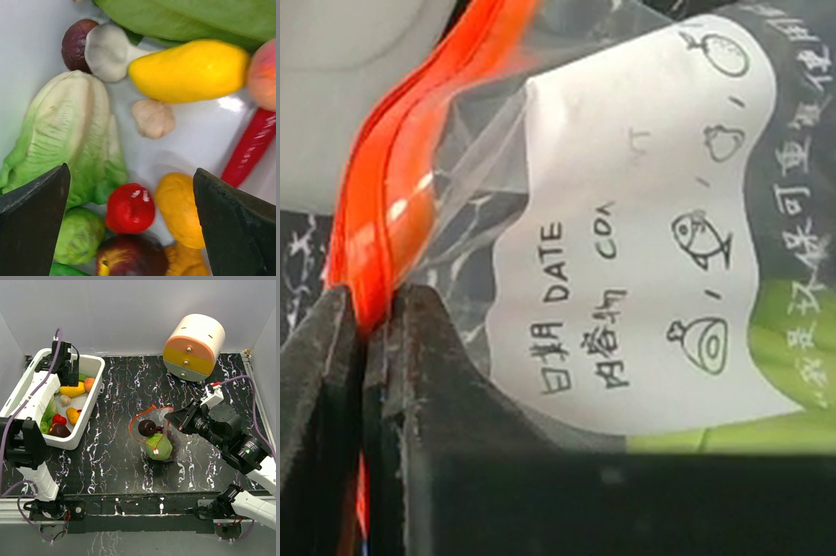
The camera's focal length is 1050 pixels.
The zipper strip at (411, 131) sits 13.1 centimetres from the camera.
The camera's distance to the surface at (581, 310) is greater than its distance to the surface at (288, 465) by 7.0 centimetres.
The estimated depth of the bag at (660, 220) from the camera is 15.8 centimetres.
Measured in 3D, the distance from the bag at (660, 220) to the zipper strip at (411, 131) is 4.4 centimetres.
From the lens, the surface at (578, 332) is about 15.3 centimetres away.
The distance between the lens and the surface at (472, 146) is 13.6 centimetres.
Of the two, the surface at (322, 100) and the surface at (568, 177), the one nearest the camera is the surface at (568, 177).
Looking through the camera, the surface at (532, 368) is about 15.0 centimetres away.
